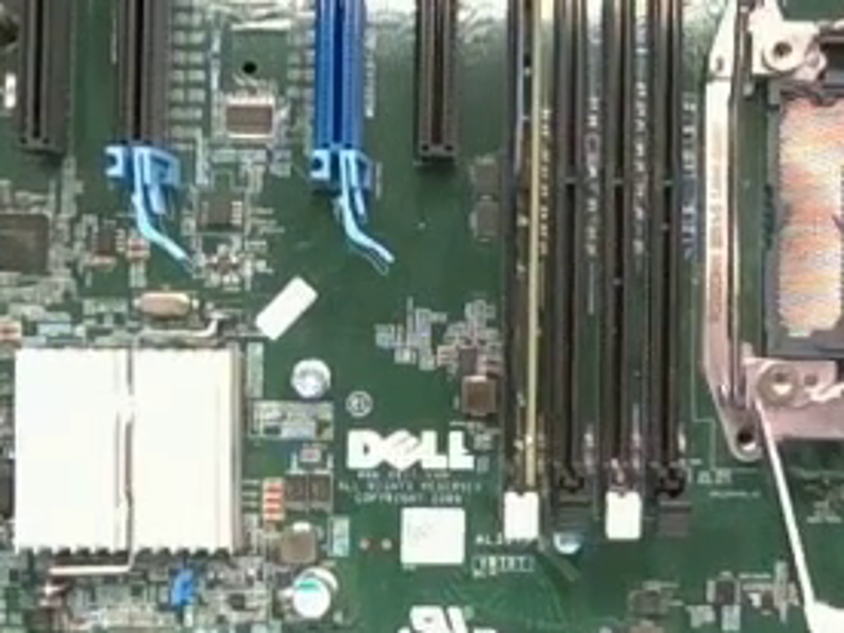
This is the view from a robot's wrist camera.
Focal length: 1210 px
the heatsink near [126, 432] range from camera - 25cm
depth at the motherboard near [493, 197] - 26cm
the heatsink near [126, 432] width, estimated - 4cm
